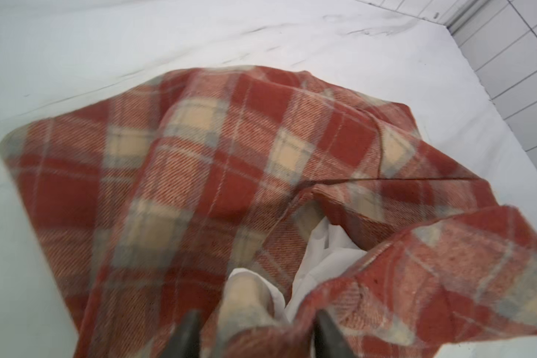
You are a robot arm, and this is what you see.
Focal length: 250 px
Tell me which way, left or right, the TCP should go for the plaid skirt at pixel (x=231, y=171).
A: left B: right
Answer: A
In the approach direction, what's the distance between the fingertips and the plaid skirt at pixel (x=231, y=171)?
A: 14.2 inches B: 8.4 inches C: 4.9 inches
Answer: C
